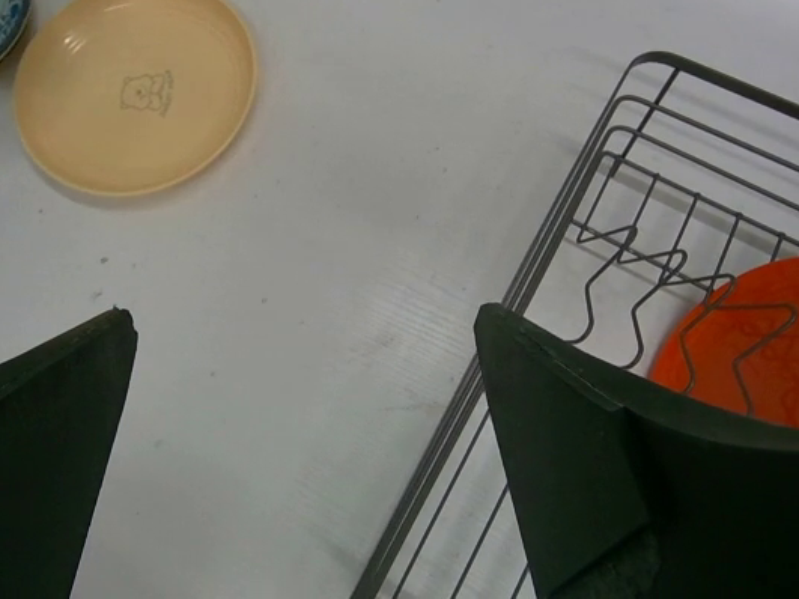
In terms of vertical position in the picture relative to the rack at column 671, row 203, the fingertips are further down.
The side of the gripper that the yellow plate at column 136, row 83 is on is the left.
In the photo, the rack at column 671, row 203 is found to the right of the gripper.
